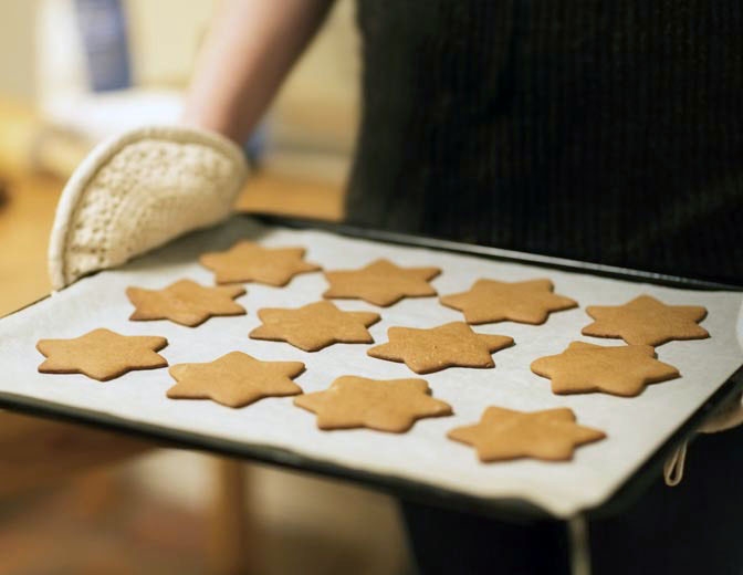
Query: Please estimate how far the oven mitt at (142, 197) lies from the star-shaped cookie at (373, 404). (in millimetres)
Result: around 295 mm
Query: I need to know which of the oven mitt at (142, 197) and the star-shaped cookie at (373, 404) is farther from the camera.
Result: the oven mitt
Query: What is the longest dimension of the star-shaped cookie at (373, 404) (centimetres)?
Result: around 8.9 cm
